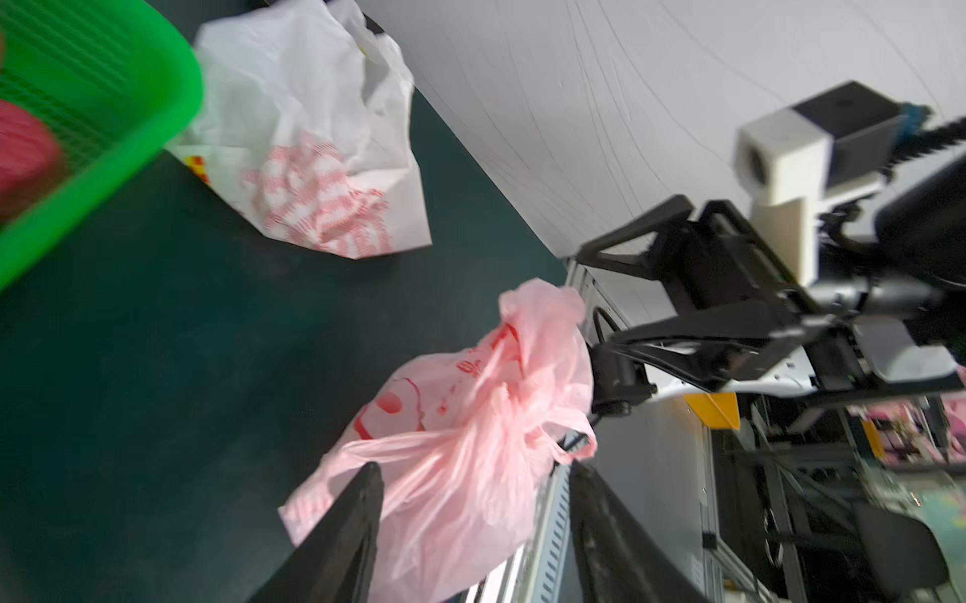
In this image, the white bag near (297,136) sits on the gripper's left.
The approach-axis offset between the TCP and the white bag near (297,136) is 27.1cm.
For pointing at the white bag near (297,136), the required shift in the wrist image is up.
